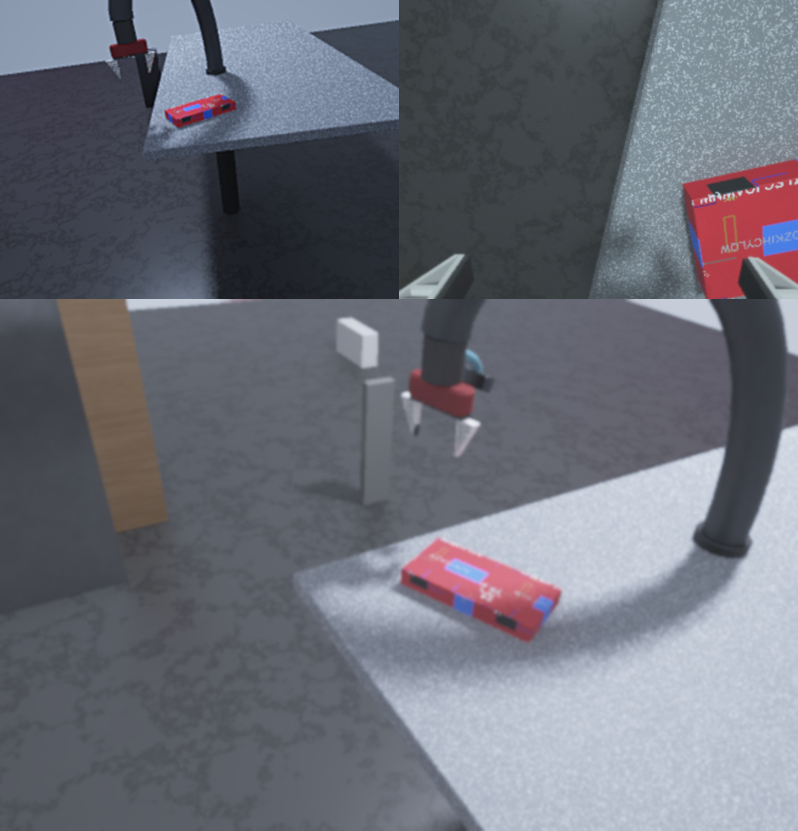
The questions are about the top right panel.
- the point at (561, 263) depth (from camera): 118.5 cm
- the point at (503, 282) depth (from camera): 122.1 cm
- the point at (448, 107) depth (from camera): 96.7 cm
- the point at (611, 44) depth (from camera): 89.8 cm
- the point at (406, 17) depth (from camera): 87.6 cm
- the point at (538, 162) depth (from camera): 103.2 cm
